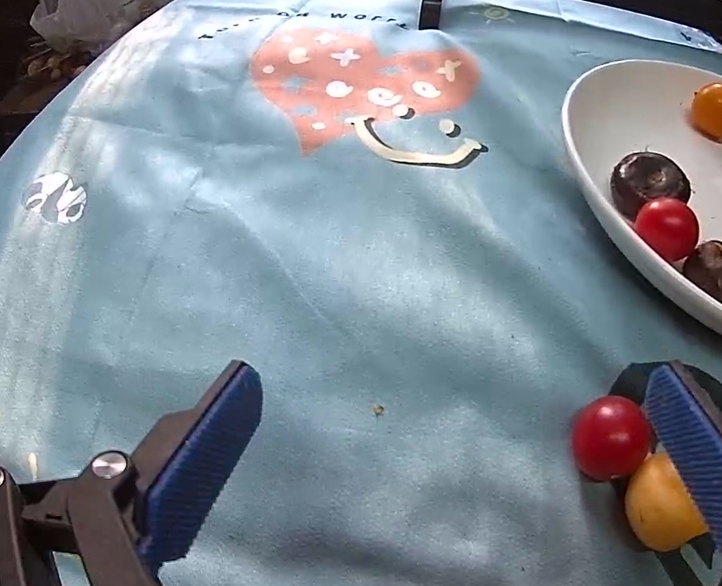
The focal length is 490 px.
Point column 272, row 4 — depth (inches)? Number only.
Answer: 15.0
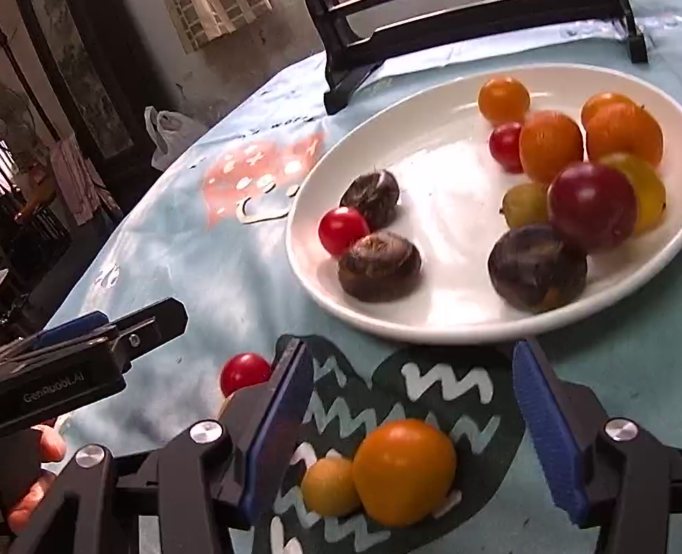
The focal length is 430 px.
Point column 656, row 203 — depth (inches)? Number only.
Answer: 6.2
